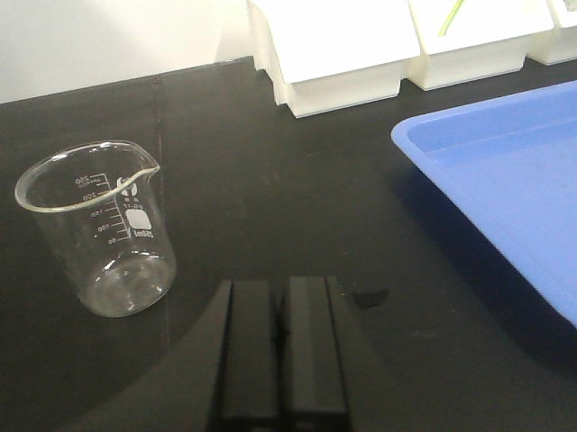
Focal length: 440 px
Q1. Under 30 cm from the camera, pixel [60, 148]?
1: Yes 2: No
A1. 2

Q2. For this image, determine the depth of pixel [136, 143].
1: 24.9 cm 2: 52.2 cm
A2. 2

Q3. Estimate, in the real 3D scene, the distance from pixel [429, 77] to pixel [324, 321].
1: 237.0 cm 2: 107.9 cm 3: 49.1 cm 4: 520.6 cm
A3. 3

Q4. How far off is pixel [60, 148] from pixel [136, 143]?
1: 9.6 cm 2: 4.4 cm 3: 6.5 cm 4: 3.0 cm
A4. 1

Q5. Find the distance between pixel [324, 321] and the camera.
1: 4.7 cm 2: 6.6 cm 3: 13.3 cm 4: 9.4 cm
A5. 4

